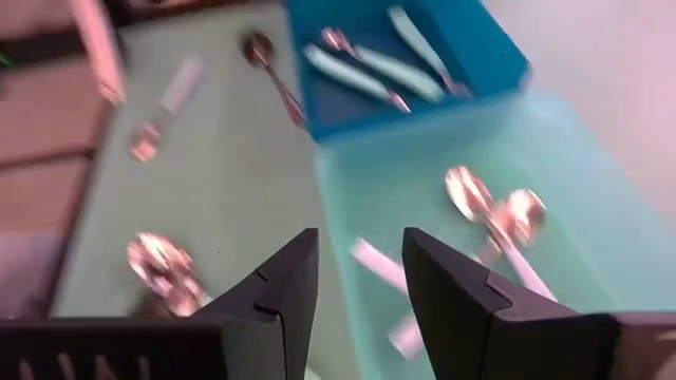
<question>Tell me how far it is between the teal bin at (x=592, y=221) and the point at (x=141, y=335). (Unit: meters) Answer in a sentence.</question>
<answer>They're about 0.314 m apart.</answer>
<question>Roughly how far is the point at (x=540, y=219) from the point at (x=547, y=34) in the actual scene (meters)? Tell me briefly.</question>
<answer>roughly 0.236 m</answer>
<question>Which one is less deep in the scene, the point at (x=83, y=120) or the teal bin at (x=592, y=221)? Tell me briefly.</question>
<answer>Looks like the teal bin at (x=592, y=221).</answer>
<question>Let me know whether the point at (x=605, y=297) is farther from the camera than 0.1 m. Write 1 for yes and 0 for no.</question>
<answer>1</answer>
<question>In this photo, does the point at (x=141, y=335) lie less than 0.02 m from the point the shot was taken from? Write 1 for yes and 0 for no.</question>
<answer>0</answer>
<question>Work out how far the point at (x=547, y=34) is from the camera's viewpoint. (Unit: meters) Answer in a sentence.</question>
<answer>It's about 0.377 m away.</answer>
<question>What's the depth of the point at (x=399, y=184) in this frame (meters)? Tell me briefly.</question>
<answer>0.301 m, roughly.</answer>
